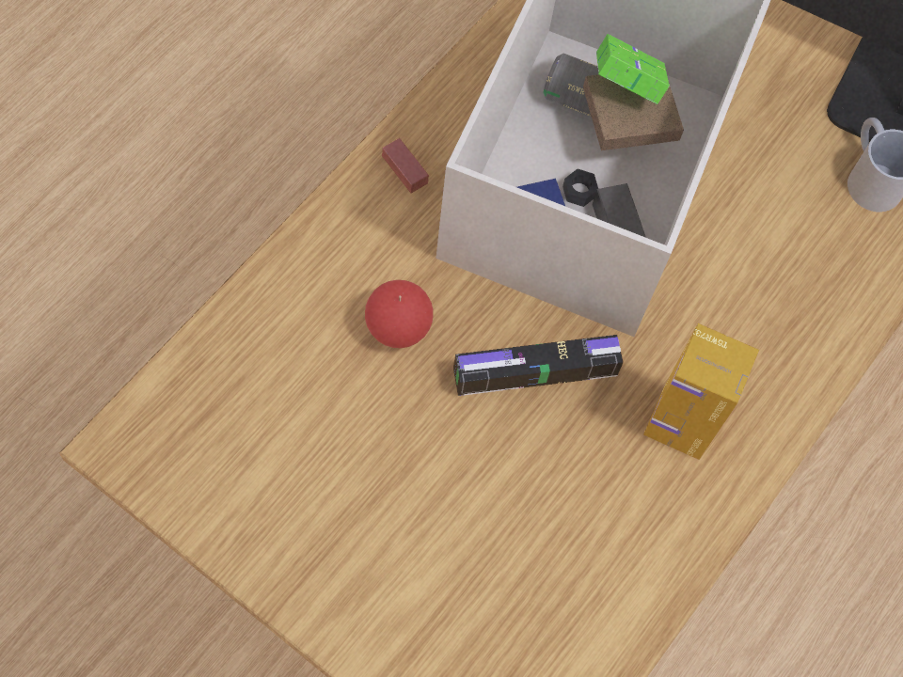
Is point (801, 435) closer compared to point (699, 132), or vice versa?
point (801, 435)

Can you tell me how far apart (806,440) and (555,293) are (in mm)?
343

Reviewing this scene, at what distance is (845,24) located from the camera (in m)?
1.801

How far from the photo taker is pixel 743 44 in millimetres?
1748

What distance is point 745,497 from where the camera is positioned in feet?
5.357

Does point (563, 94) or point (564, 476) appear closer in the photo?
point (564, 476)

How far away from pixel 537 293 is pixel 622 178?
20.5cm

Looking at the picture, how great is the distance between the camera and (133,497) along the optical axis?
1589 millimetres

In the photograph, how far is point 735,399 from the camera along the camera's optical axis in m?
1.481

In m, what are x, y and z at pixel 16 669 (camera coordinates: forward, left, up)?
(2.293, 0.706, -0.537)

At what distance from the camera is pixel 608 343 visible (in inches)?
65.08

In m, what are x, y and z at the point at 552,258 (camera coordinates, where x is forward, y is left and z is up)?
(1.617, -0.116, 0.092)

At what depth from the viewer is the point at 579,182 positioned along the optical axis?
1784mm

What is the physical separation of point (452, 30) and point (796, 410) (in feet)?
4.678

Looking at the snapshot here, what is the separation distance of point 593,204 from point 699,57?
0.239m

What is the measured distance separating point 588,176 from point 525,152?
0.090 meters

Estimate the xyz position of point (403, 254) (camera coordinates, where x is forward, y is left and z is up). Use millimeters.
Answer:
(1733, 59, 103)

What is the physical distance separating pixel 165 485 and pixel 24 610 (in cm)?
87.4

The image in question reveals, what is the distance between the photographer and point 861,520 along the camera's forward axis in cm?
248.2

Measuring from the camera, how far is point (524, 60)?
1.755 meters

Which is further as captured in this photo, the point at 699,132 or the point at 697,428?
the point at 699,132
